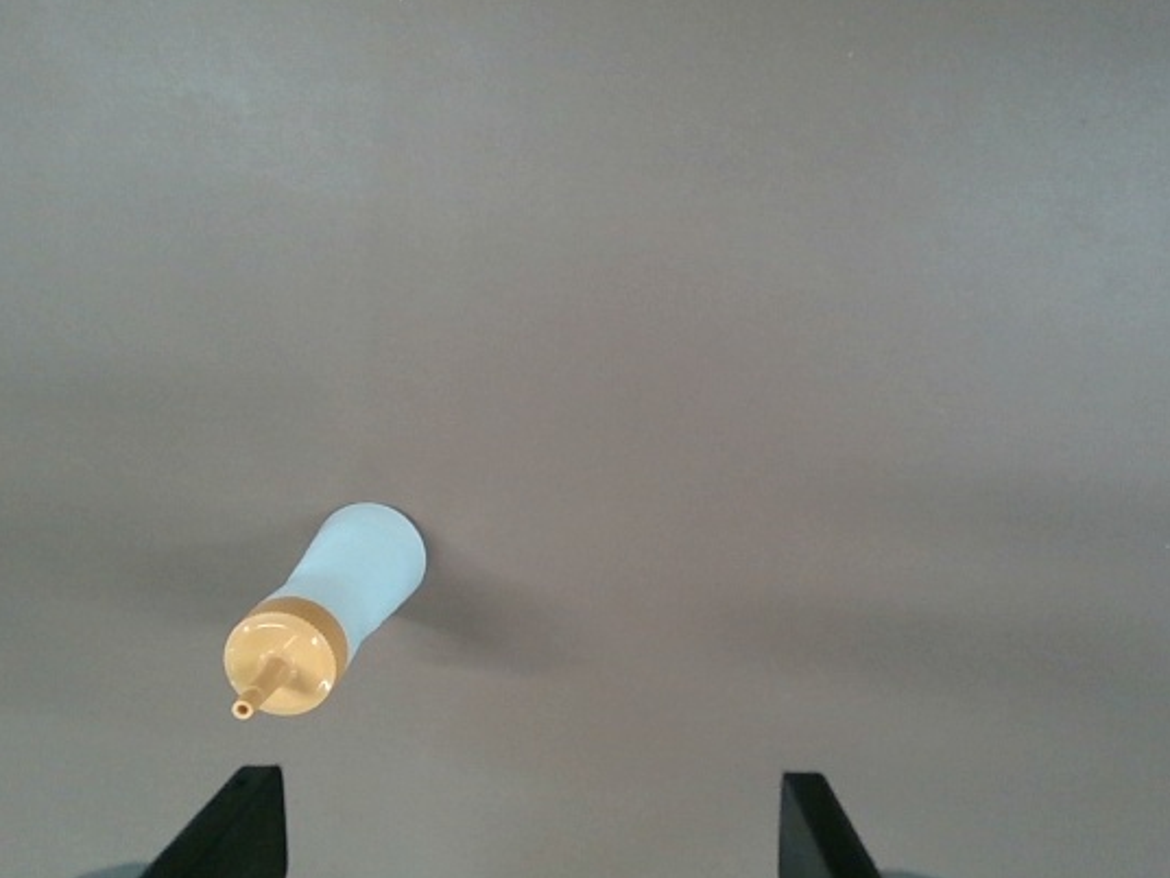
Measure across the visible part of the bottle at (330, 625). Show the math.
Real span ~ 4.8 cm
Endpoints: (284, 586), (357, 648)
Span in pixels = sqrt((357 - 284)**2 + (648 - 586)**2) = 96 px
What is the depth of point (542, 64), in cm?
46.2
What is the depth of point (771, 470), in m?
0.511
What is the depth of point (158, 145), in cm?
48.5
